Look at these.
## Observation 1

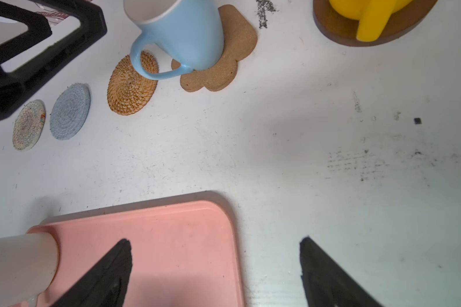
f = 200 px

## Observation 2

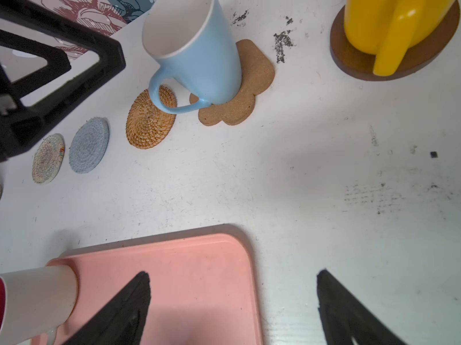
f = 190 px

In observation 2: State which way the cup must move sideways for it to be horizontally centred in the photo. right
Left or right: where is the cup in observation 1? left
